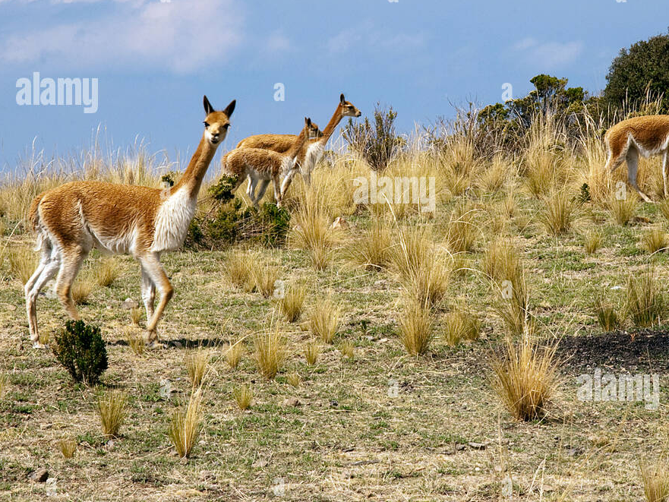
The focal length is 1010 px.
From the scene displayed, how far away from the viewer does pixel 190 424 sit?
20.0 ft

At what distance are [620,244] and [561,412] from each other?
581cm

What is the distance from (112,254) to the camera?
894cm

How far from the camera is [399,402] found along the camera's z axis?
712 cm

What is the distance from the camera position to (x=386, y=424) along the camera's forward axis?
6.58 metres

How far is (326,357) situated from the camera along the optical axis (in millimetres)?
8440

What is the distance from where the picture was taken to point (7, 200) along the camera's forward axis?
17.3 metres

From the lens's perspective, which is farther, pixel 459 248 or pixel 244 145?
pixel 244 145

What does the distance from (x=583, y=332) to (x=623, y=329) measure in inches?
13.3

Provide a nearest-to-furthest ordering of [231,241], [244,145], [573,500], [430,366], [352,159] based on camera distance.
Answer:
1. [573,500]
2. [430,366]
3. [231,241]
4. [244,145]
5. [352,159]

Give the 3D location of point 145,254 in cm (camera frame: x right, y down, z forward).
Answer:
(-156, 2, 849)

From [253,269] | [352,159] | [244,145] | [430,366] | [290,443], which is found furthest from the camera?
[352,159]

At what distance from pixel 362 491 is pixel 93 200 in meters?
4.18

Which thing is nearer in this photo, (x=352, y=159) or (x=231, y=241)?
(x=231, y=241)

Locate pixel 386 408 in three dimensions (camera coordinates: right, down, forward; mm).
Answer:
(361, 1080, 6991)

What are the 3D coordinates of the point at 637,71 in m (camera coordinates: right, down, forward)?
(7.68, -4.57, 25.26)

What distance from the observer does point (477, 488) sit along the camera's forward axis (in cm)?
532

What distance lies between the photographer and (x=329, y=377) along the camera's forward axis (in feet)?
25.7

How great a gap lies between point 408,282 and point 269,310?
1.43 m

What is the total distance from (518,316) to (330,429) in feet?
9.56

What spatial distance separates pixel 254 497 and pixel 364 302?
4919mm

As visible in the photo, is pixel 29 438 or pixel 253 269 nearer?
pixel 29 438

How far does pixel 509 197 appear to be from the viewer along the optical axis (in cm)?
1415
